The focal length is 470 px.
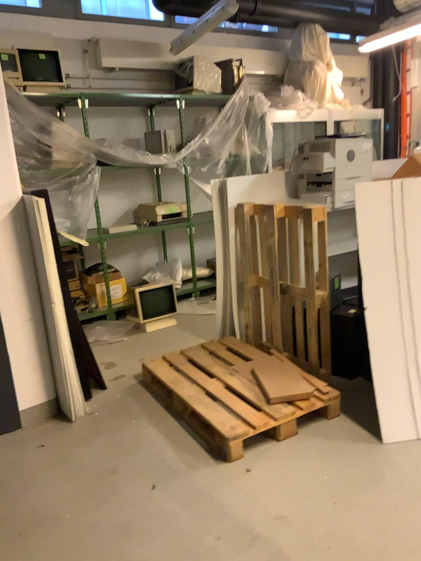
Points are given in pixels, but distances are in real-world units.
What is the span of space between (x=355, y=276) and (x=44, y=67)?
335cm

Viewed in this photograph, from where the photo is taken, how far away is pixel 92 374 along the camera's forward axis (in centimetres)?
335

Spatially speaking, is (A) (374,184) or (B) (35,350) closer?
(A) (374,184)

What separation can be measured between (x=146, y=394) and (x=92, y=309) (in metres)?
1.72

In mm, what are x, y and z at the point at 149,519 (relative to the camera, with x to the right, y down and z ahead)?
(-267, 1085, 2061)

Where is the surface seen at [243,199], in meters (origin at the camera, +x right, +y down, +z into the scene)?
(0.26, -0.58, 3.63)

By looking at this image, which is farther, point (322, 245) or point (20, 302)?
point (322, 245)

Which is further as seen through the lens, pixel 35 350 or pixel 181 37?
pixel 181 37

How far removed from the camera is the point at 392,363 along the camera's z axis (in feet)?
8.26

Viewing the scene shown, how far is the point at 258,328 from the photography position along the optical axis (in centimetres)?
362

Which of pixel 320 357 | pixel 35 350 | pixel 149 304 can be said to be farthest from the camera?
pixel 149 304

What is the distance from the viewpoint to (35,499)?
225 cm

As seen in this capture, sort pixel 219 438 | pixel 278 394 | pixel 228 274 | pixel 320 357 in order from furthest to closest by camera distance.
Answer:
pixel 228 274 → pixel 320 357 → pixel 278 394 → pixel 219 438

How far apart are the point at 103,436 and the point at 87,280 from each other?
2.29 m

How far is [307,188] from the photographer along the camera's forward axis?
3590 mm

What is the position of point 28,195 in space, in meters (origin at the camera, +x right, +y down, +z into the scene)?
(-1.06, -0.47, 2.73)

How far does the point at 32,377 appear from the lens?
2.93 m

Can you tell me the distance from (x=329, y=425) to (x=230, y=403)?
22.8 inches

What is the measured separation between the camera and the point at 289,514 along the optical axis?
201 centimetres

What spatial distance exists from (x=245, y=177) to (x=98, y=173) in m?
1.56

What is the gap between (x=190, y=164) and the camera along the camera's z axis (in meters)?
4.71

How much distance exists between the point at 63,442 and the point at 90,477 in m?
0.41

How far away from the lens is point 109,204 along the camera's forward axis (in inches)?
181
